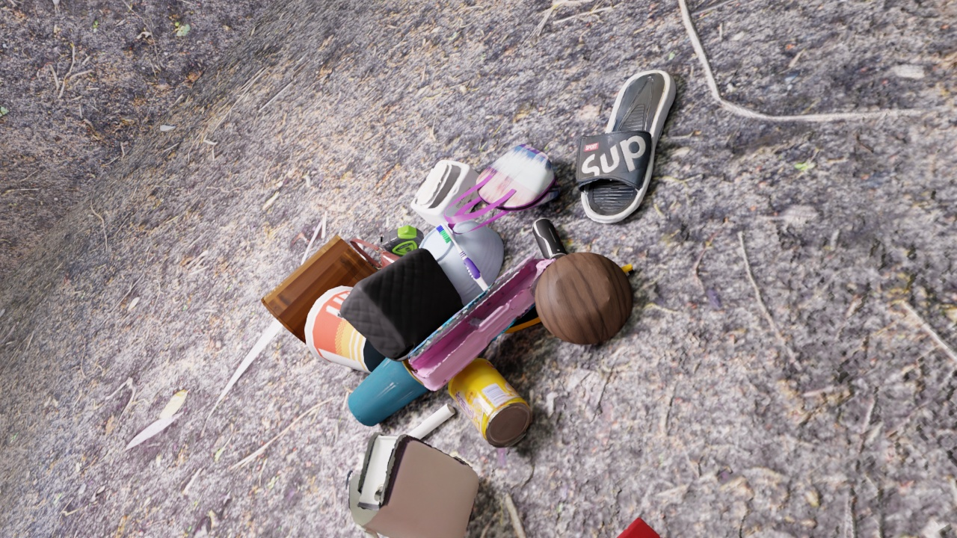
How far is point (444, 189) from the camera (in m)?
1.089
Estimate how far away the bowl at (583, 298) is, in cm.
83.3
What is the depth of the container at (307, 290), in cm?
117.8
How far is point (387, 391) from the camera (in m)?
0.940
